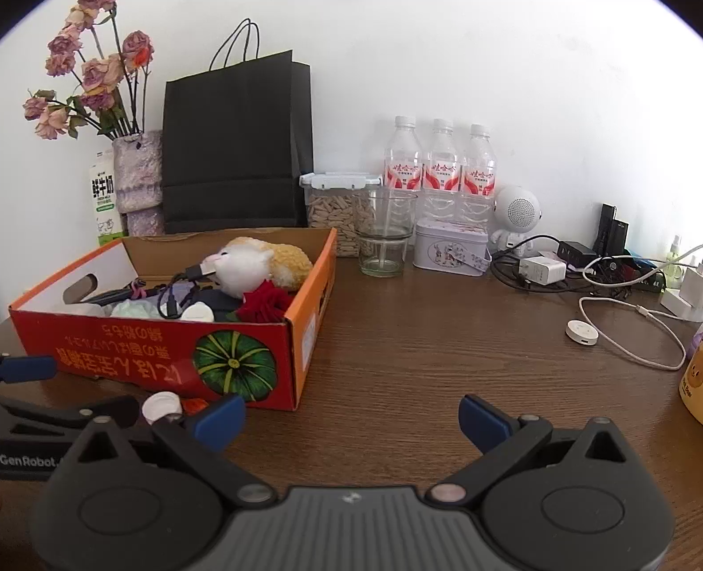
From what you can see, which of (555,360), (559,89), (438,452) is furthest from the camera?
(559,89)

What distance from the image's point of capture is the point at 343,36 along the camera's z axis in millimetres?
464

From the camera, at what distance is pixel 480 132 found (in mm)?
473

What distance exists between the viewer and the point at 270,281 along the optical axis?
28.8 cm

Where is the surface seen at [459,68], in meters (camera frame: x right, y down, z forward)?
(0.184, -0.385, 0.463)

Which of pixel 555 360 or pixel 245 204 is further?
pixel 245 204

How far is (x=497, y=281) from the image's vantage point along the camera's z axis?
0.439 meters

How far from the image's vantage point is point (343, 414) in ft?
0.694

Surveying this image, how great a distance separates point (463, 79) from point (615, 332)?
465 millimetres

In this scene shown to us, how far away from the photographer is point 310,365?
26.3 centimetres

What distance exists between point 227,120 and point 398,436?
0.492 m

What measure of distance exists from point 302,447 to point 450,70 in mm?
591

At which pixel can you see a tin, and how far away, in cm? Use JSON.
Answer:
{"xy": [452, 253], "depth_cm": 45.2}

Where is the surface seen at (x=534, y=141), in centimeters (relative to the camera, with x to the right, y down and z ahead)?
(32.6, -26.9, 49.1)

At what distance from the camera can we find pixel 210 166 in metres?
0.478

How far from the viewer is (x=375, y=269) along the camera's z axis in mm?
440

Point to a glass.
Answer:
(385, 233)

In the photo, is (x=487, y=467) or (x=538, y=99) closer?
(x=487, y=467)

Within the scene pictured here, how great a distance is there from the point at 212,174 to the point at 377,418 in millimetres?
456
